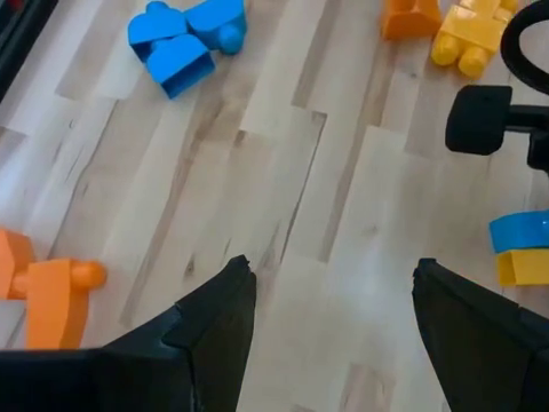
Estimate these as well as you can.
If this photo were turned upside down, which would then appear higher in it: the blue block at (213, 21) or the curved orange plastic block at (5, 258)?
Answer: the curved orange plastic block
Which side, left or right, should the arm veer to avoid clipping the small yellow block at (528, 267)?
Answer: left
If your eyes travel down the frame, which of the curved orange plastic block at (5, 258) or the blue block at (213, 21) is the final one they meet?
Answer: the curved orange plastic block
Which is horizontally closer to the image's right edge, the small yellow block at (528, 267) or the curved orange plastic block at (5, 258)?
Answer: the small yellow block
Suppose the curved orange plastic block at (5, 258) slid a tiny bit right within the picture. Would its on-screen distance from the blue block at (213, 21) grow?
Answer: no
